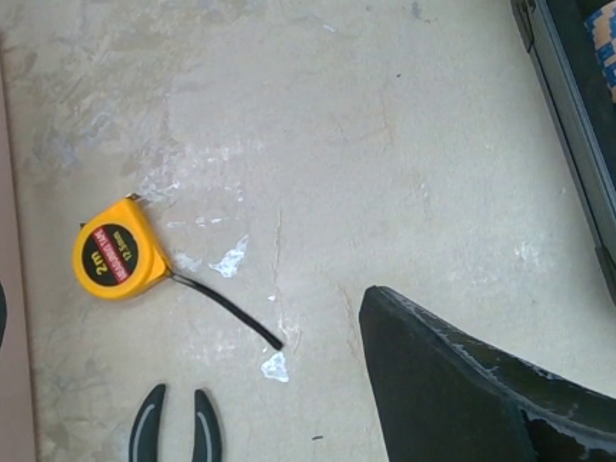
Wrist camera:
- Along the viewing direction, how far away is pixel 172,25 (cm)?
= 41.1
- What's the range from the camera to pixel 106,272 (cm)?
= 38.0
- Tell me the distance between the camera and pixel 52,273. (in cm)
= 40.7
- Where along the depth axis is pixel 603,388, counting from the camera (cm)?
= 35.2
- Is pixel 5,32 in excess of 30 cm from the lens?
= yep
- Between pixel 206,293 and pixel 172,25, what's the distance (cm)?
= 18.6
- Depth estimate for pixel 399,126, please. (in cm)
= 38.1
